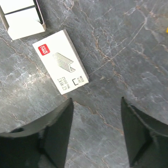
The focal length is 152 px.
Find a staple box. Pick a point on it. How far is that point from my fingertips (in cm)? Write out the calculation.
Where the fingertips would meet: pixel (96, 101), depth ≈ 15.0 cm
Staple box: pixel (60, 61), depth ≈ 13.8 cm
Ahead = object depth - fingertip depth = 13.8 - 15.0 = -1.2 cm
Right of the fingertips ≈ -3.3 cm
Down from the fingertips ≈ -3.8 cm
Straight-line distance = √(ahead² + right² + down²) = √((-1.2)² + (-3.3)² + (-3.8)²) = 5.2 cm
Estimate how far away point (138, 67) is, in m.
0.167
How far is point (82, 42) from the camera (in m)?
0.151
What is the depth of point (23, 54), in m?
0.148
